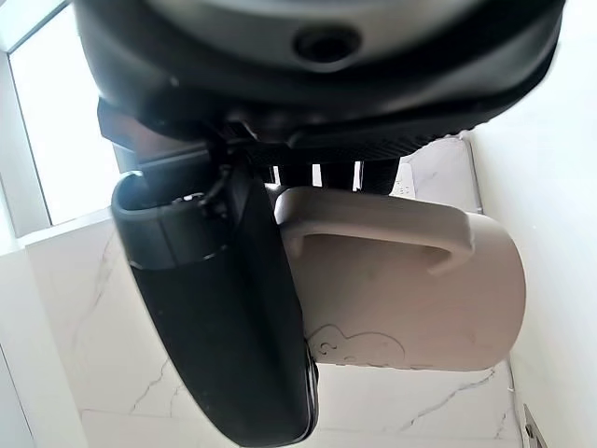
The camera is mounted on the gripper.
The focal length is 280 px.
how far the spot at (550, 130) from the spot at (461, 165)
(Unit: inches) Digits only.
15.3
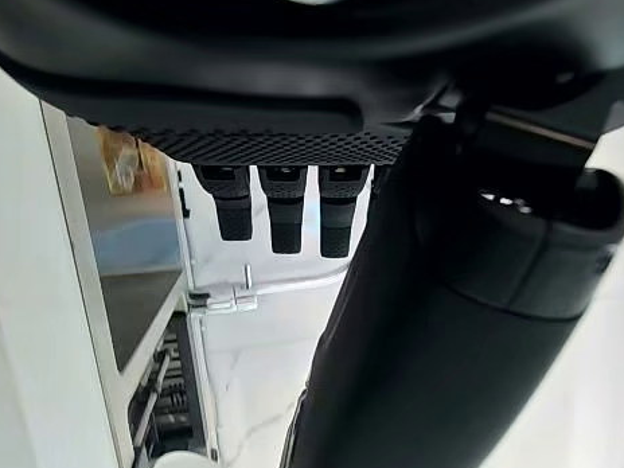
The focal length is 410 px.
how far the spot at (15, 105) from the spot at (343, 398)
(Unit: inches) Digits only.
7.3
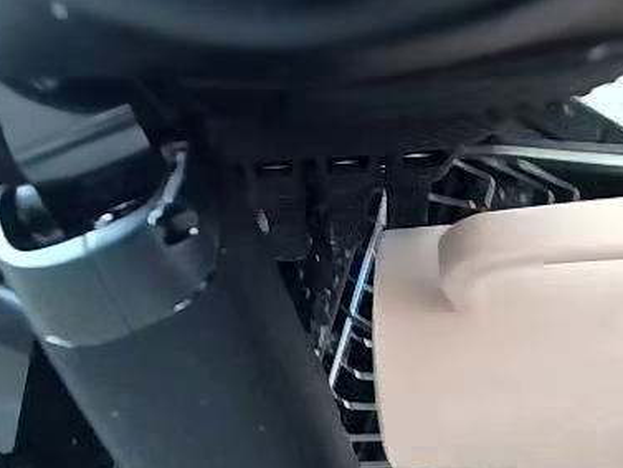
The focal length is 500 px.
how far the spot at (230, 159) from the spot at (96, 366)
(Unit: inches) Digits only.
1.4
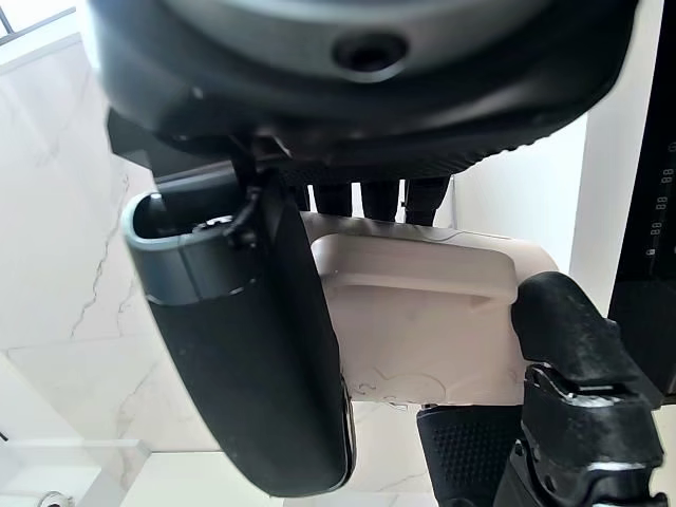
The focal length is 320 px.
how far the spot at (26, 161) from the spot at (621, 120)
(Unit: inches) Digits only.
46.3
